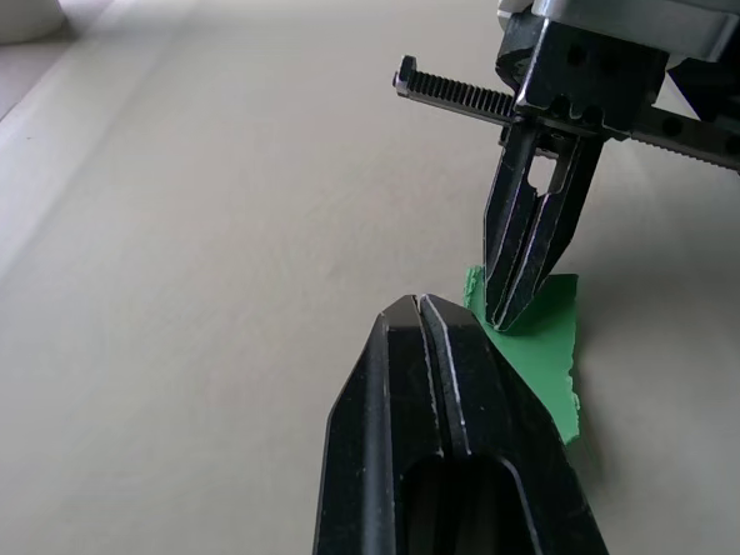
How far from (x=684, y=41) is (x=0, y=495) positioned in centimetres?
22.8

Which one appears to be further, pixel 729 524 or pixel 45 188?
pixel 45 188

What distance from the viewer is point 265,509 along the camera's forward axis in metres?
0.15

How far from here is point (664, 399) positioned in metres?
0.17

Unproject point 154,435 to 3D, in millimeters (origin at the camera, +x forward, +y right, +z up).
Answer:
(163, -71, -52)

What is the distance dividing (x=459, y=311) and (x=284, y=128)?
23.1 cm

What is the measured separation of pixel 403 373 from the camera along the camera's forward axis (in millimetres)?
67

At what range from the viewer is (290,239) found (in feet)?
0.73

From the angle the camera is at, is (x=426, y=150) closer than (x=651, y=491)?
No

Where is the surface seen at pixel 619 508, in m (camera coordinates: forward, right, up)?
(0.146, 0.076, -0.070)

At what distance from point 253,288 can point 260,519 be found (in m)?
0.09

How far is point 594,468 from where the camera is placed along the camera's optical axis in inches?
6.04

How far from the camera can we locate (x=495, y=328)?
0.18 meters

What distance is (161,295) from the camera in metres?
0.20

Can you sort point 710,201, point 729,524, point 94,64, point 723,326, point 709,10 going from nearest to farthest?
point 709,10 < point 729,524 < point 723,326 < point 710,201 < point 94,64

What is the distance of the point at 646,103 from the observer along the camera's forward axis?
148mm

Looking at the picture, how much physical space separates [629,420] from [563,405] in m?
0.02

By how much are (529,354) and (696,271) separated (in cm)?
9.2

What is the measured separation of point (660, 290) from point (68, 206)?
10.84 inches

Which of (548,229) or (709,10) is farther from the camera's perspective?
(548,229)

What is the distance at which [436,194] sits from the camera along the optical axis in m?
0.24

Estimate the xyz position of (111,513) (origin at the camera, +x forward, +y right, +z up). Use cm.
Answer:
(14.7, -7.7, -7.1)

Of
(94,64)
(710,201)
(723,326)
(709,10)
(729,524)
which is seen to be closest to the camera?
(709,10)
